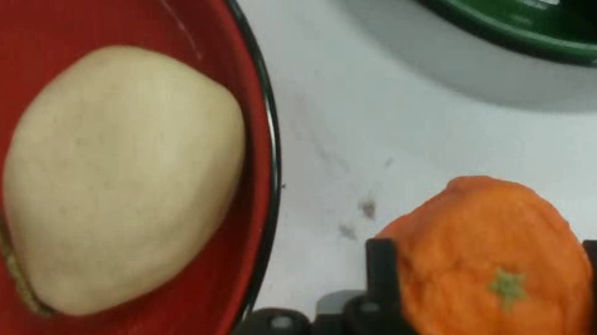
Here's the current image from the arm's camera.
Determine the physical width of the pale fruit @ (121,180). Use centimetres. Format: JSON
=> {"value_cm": 6.7}
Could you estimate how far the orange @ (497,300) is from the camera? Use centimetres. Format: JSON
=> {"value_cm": 15.9}
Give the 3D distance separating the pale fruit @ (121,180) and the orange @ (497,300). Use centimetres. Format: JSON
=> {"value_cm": 12.2}
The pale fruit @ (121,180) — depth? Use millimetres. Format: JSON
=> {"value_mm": 226}
